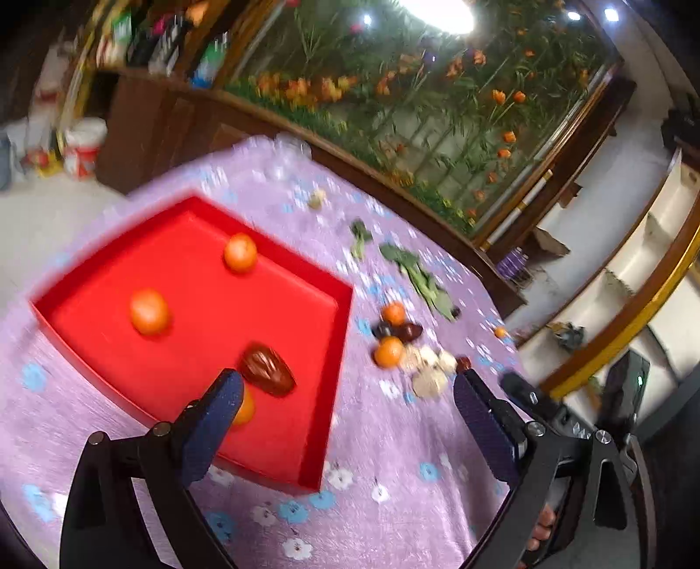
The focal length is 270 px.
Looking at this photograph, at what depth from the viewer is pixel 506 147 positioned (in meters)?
1.241

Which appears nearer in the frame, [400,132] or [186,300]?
[186,300]

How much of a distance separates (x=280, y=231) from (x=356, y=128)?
1.171m

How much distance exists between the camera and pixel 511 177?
1361 millimetres

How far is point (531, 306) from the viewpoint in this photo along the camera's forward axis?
163.3 cm

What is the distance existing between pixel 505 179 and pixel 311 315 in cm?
167.0

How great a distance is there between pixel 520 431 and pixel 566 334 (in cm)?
163.6

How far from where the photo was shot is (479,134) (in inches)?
47.92

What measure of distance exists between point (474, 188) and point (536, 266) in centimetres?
81.2

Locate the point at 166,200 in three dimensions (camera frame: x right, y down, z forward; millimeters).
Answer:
(-236, -122, 273)

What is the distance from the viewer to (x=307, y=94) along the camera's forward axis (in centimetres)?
106.7

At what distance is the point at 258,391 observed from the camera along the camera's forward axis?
195 mm

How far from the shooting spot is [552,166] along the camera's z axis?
1291 millimetres

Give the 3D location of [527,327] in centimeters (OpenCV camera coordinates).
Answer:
(114.7, 21.0, 145.1)

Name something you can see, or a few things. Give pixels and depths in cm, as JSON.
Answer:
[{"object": "red tray", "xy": [306, 438], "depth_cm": 18.8}]

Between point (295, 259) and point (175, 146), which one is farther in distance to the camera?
point (175, 146)

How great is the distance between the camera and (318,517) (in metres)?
0.145
